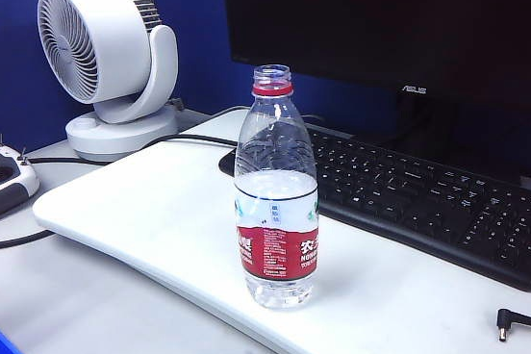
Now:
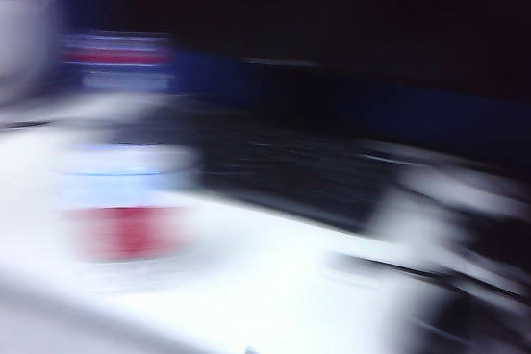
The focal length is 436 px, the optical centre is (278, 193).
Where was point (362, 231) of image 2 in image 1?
[520, 284]
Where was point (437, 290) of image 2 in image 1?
out of view
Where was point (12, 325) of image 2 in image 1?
[171, 324]
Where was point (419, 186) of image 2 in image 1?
out of view
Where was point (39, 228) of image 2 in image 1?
[198, 238]
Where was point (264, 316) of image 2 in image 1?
out of view
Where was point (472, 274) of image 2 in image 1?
out of view
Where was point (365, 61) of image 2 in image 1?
out of view
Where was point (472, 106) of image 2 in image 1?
out of view
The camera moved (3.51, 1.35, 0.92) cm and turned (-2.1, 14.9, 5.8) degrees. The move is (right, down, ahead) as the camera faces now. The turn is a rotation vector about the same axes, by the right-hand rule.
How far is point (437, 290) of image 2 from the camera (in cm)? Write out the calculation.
In image 1: out of view, so can't triangulate
Depth ~ 40.6 cm
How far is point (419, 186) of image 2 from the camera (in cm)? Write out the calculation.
In image 1: out of view, so can't triangulate
Depth ~ 56.8 cm
